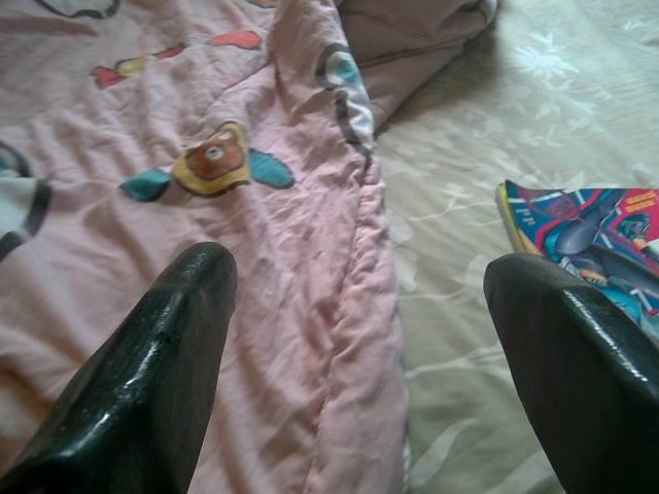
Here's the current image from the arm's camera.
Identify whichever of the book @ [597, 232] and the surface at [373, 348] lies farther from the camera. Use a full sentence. Comparing the book @ [597, 232] with the surface at [373, 348], the object at greater depth is the book @ [597, 232].
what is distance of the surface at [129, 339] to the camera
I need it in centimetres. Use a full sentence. Looking through the camera, the surface at [129, 339] is about 6.3 centimetres away.
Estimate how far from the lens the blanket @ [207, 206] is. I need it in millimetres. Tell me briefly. The blanket @ [207, 206] is at a depth of 279 millimetres.
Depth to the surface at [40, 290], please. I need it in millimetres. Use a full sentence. Relative to the camera, the surface at [40, 290] sits at a depth of 215 millimetres.
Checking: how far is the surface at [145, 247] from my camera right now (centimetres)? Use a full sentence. In this image, the depth of the surface at [145, 247] is roughly 25.5 centimetres.
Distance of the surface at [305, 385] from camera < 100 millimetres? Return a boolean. false
